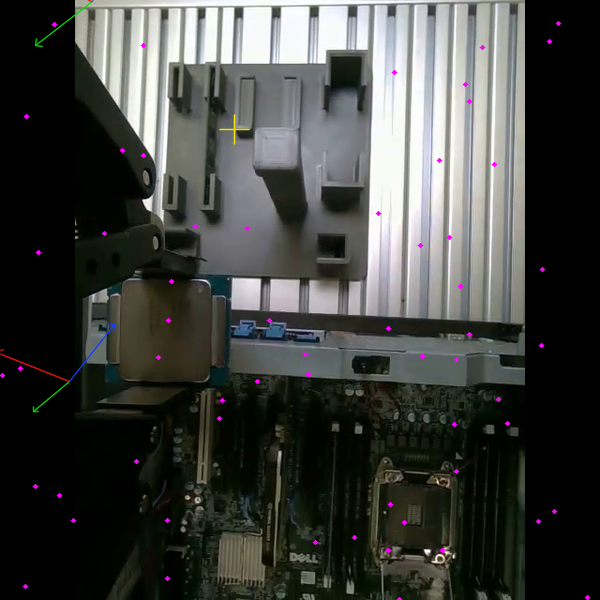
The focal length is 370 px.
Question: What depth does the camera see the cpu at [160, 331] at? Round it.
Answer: 15 cm

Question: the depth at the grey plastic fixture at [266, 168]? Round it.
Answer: 23 cm

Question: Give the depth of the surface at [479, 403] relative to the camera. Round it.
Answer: 34 cm

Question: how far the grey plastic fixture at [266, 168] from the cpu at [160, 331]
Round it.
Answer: 13 cm

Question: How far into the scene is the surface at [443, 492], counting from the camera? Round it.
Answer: 34 cm

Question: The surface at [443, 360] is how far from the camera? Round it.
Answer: 19 cm

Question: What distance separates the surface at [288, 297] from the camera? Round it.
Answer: 38 cm

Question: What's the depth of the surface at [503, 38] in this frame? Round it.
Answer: 37 cm

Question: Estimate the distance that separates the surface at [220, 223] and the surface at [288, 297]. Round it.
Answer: 10 cm

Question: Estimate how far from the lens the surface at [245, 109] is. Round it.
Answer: 37 cm

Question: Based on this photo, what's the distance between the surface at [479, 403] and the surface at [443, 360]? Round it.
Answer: 18 cm

